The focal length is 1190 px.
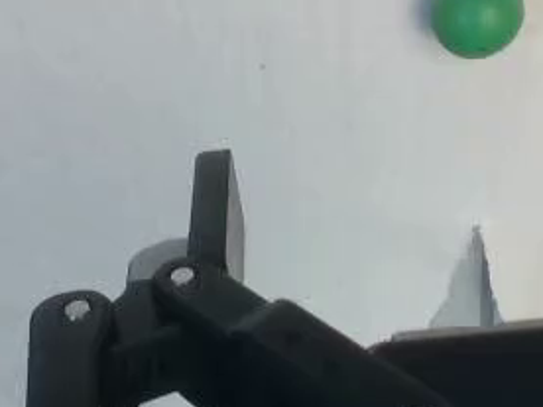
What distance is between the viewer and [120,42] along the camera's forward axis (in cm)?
62.7

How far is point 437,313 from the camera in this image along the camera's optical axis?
2.449 feet

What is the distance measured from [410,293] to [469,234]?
5.9 cm

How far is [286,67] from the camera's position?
63.3 cm

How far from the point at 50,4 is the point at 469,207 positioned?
25.7cm

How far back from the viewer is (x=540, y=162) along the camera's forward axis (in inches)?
26.30

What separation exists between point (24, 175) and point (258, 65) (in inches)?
6.10

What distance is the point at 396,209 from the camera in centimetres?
69.2

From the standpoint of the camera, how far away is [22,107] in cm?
65.6

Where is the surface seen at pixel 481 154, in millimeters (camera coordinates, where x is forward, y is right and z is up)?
(665, 116, 27)

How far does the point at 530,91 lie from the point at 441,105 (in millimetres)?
47

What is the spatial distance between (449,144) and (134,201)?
18.3 cm

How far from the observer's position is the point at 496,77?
2.075 feet

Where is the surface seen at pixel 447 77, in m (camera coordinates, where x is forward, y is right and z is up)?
(0.634, 0.092, 0.066)

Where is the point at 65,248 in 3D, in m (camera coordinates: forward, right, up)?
(0.723, -0.124, -0.027)

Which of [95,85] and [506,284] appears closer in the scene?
[95,85]

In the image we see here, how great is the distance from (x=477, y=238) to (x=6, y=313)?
0.299 m

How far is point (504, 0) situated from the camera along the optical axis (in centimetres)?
56.7

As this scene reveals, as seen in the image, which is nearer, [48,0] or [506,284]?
[48,0]

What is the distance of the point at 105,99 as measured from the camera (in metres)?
0.650
